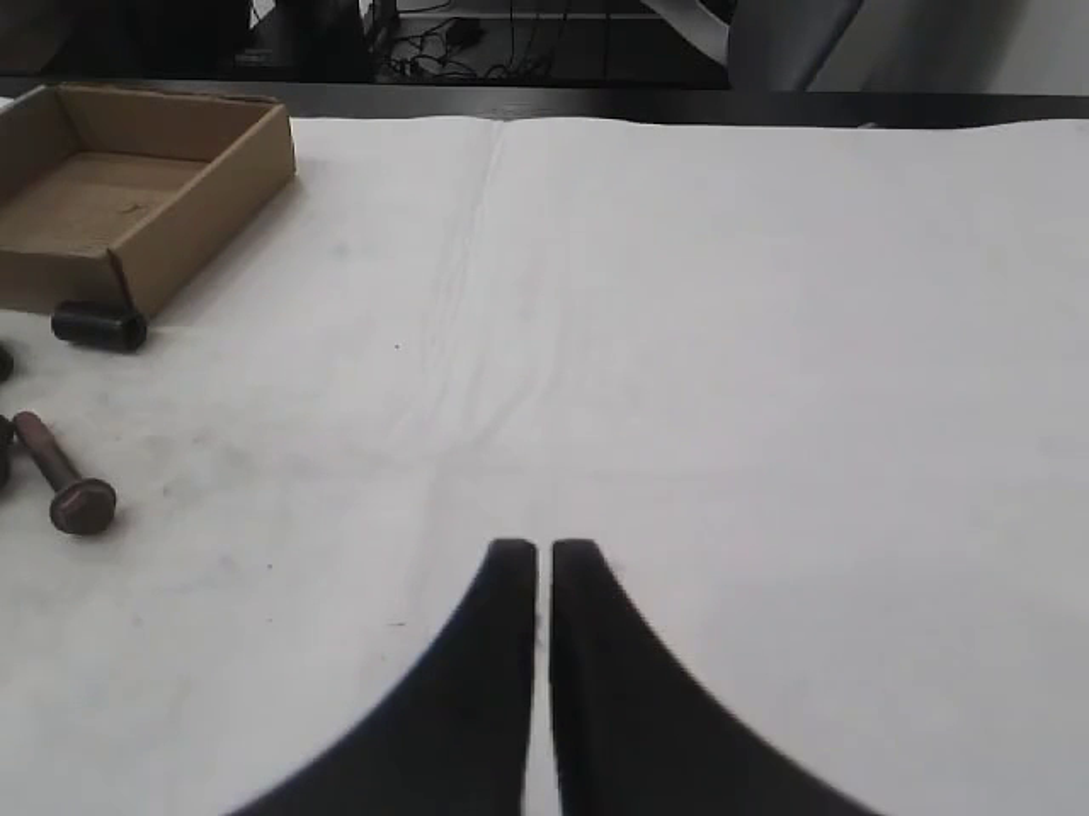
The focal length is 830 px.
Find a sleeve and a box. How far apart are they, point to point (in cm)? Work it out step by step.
Sleeve: pixel (96, 325), depth ≈ 35.2 cm
Box: pixel (206, 179), depth ≈ 39.9 cm
Offset across the image ≈ 7.7 cm
Depth offset = 39.9 - 35.2 = 4.7 cm
Distance = √(offset across the image² + depth offset²) = √(7.7² + 4.7²) = 9.0 cm
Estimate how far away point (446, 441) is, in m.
0.318
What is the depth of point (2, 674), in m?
0.245
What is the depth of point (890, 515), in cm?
29.0
